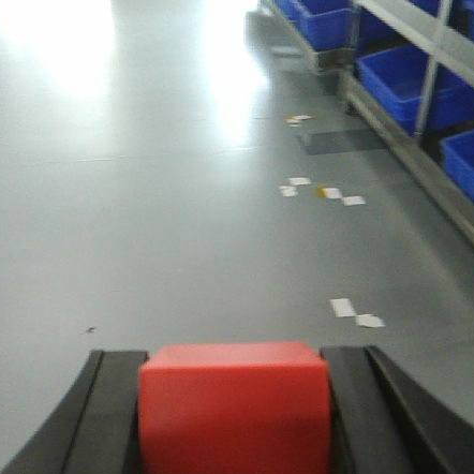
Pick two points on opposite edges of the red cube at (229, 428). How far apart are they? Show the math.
Real size ≈ 3.4 cm
Edges: (139, 428), (329, 428)
Apparent size = 329 - 139 = 190 px
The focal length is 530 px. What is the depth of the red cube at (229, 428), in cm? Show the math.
Depth = focal length * real size / apparent size = 530 * 3.4 / 190 = 9.5 cm
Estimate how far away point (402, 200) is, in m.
1.89
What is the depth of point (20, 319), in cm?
143.4
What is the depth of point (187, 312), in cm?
146.0
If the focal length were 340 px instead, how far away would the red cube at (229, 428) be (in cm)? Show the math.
Depth = focal length * real size / apparent size = 340 * 3.4 / 190 = 6.1 cm
